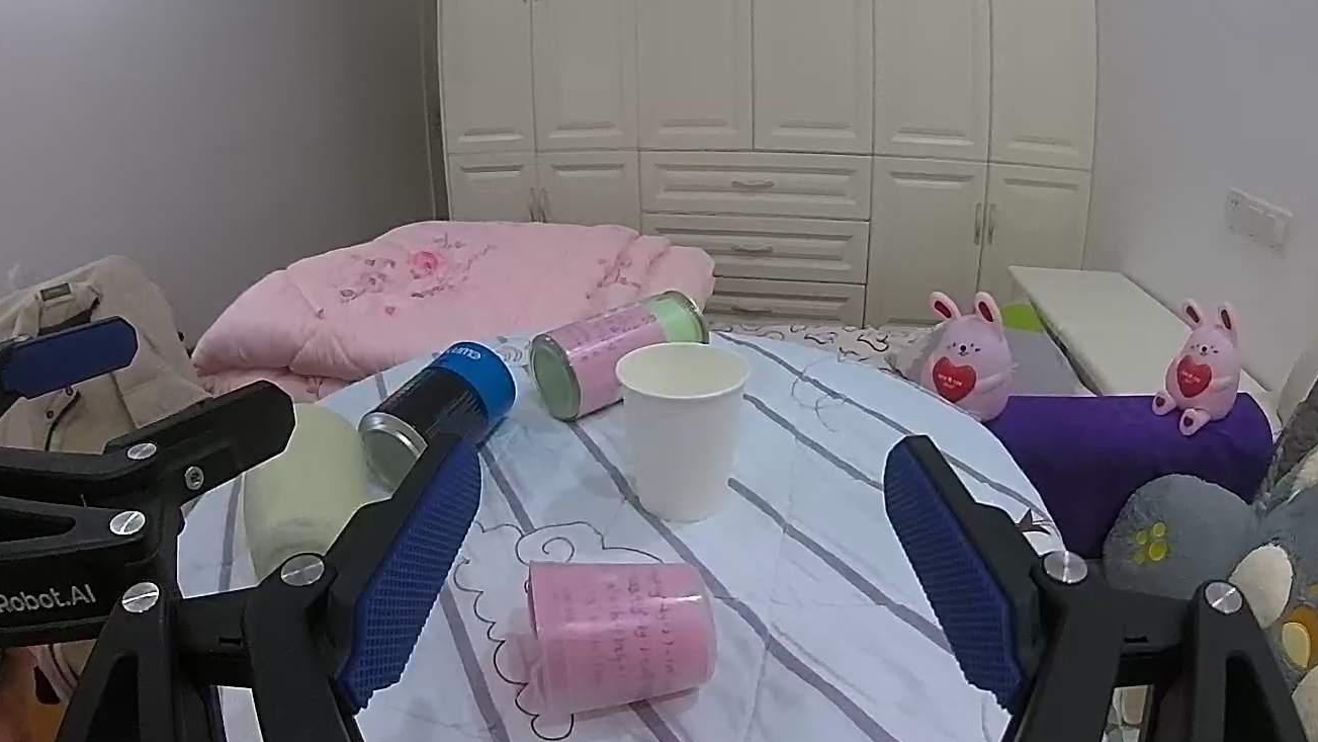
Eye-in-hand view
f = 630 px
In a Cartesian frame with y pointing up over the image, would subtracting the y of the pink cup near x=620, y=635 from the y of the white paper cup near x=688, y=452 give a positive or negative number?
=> Positive
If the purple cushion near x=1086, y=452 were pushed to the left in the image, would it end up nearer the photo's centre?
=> Yes
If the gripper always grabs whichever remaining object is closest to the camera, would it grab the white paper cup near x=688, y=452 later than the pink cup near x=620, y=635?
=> Yes
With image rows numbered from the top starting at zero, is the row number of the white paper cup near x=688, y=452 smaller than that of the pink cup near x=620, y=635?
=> Yes
